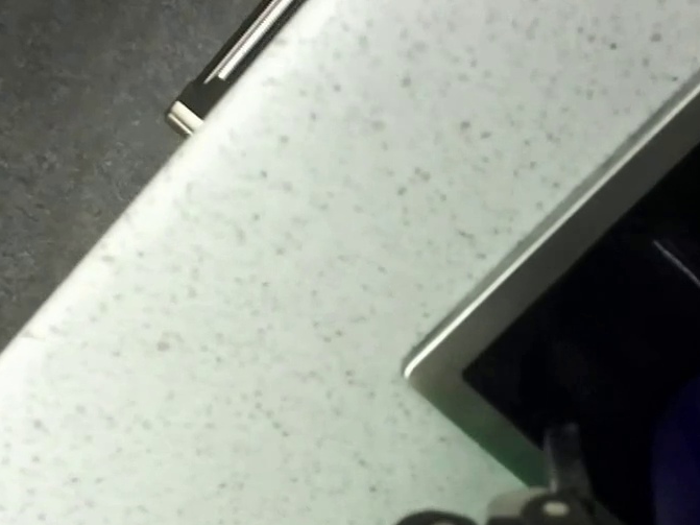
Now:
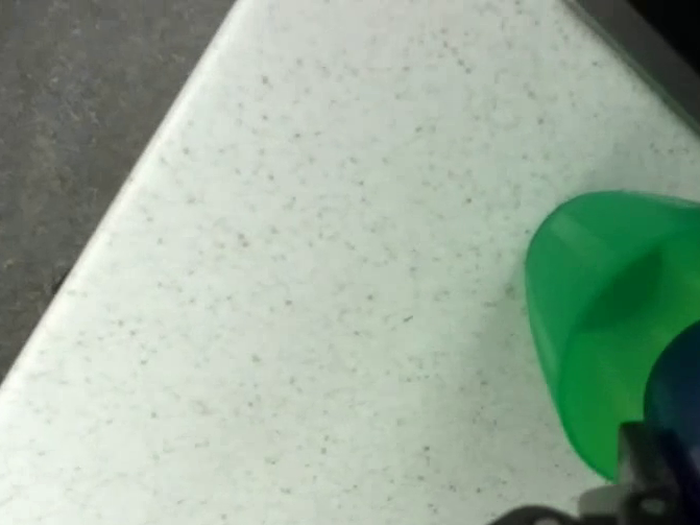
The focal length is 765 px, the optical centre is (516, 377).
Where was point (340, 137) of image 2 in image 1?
[123, 488]
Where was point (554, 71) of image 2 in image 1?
[385, 445]
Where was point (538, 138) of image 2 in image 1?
[364, 507]
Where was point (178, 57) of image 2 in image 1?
hidden
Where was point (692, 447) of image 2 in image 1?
on the gripper
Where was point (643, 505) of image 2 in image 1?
on the gripper
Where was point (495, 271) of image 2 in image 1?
out of view
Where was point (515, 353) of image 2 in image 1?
out of view
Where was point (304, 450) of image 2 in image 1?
out of view
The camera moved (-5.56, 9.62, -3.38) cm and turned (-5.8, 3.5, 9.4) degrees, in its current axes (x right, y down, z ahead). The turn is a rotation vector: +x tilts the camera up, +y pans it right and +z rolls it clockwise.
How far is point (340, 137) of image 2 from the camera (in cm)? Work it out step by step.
In image 1: (123, 488)
Lens distortion: small
Without the rotation = (123, 488) rotated by (5.8, -3.5, -9.4) degrees = (86, 480)
Disparity in y = 480 - 137 = 343 px
Pixels from centre = 480 - 377 = 103 px
Depth = (focal length * move down - pixels from centre * move ahead) / disparity = (765 * 9.62 - 103 * (-3.38)) / 343 = (7359.3 - (-348.14)) / 343 = 7707.44 / 343 = 22.5 cm
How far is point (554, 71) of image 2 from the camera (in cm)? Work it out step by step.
In image 1: (385, 445)
Lens distortion: small
Without the rotation = (385, 445) rotated by (5.8, -3.5, -9.4) degrees = (344, 392)
Disparity in y = 392 - 71 = 321 px
Pixels from centre = 392 - 377 = 15 px
Depth = (focal length * move down - pixels from centre * move ahead) / disparity = (765 * 9.62 - 15 * (-3.38)) / 321 = (7359.3 - (-50.7)) / 321 = 7410 / 321 = 23.1 cm
